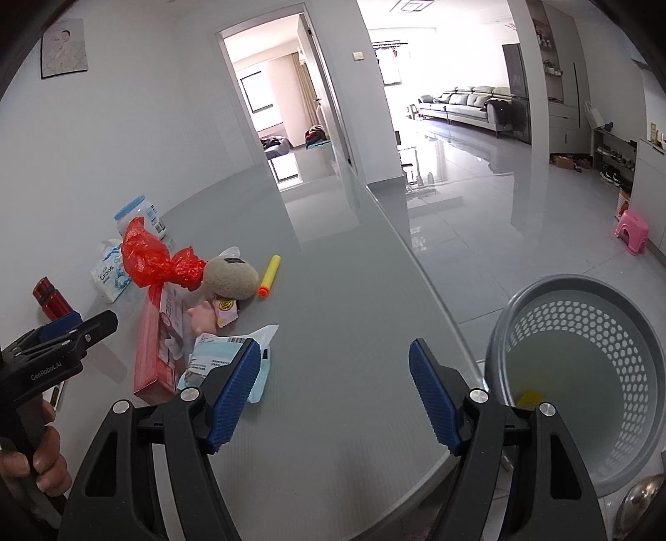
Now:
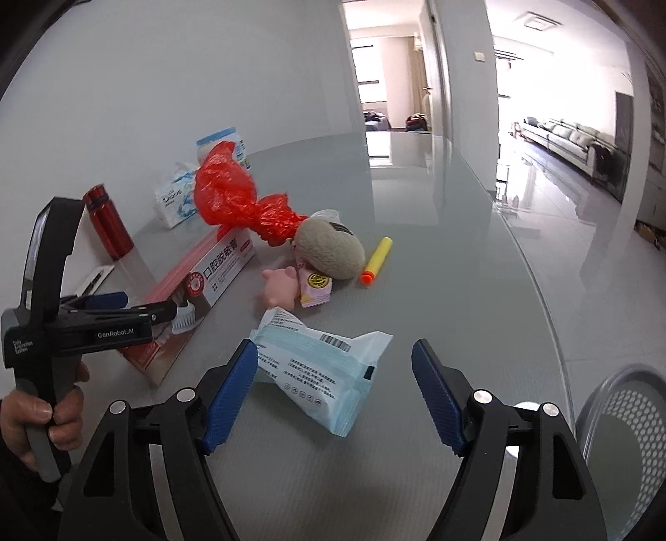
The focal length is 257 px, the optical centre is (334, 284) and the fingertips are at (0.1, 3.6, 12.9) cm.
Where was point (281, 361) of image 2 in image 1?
[207, 364]
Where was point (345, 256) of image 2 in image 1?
[239, 280]
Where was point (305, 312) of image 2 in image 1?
[225, 330]
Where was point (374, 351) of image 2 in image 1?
[266, 339]
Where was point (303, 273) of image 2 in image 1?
[216, 303]
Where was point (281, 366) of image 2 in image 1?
[207, 367]
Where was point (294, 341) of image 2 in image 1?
[213, 349]
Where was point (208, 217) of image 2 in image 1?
[138, 279]
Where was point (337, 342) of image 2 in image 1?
[243, 339]
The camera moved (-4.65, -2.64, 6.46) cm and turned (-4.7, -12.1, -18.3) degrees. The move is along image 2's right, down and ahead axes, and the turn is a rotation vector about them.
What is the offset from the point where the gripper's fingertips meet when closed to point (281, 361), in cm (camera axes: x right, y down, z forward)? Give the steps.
Match in image 1: (207, 364)
Lens distortion: large, but it mostly cancels out here
With the camera's turn undone = (207, 364) rotated by (4.7, 12.1, 18.3) degrees = (256, 305)
Parallax in y = 305 - 361 = -56 px
Pixels from centre = 305 - 284 = 21 px
Depth = (focal length × move down - pixels from centre × move ahead) / parallax = (257 × (-2.64) - 21 × 6.46) / (-56) = (-678.48 - 135.66) / (-56) = -814.14 / (-56) = 14.5 cm
Right of the camera ≈ -3.1 cm
Down from the camera ≈ 4.6 cm
From the fingertips = (right, down, depth) - fingertips = (-3.1, 4.6, 14.5) - (0.1, 3.6, 12.9) = (-3.2, 1.0, 1.6) cm
Between the fingers? maybe
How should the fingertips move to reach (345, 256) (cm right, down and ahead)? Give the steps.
Match in image 1: (239, 280)
Lens distortion: too large to triangulate
Depth by eye ≈ 22.8 cm
Right of the camera = (x - centre x) × depth / focal length = (345 - 334) × 22.8 / 257 = 1.0 cm
Down from the camera = (y - centre y) × depth / focal length = (256 - 284) × 22.8 / 257 = -2.5 cm
From the fingertips = (right, down, depth) - fingertips = (1.0, -2.5, 22.8) - (0.1, 3.6, 12.9) = (0.9, -6.1, 9.9) cm
Between the fingers? no
